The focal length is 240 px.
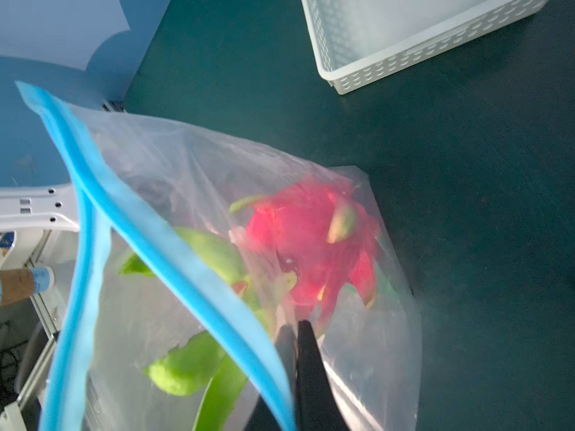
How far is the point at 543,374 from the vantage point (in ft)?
0.914

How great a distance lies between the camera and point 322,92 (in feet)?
1.189

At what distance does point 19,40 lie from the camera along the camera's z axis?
1.333 ft

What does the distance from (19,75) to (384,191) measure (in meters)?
0.683

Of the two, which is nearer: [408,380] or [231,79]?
[408,380]

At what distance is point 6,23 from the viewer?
15.09 inches

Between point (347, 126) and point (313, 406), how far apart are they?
0.343 meters

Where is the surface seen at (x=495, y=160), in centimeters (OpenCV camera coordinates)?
(24.6, -6.1, 28.6)

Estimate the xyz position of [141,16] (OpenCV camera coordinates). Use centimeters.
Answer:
(-31.1, -39.5, 49.2)

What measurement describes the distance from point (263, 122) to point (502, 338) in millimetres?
419

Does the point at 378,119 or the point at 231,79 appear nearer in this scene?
the point at 378,119

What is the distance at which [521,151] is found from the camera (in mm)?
277

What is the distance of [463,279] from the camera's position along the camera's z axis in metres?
0.303

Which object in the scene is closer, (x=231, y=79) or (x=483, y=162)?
(x=483, y=162)

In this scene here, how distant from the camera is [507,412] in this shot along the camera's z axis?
29.2 cm

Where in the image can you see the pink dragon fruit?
[306, 231]

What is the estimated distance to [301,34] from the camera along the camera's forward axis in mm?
372

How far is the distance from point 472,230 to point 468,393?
18.5 cm
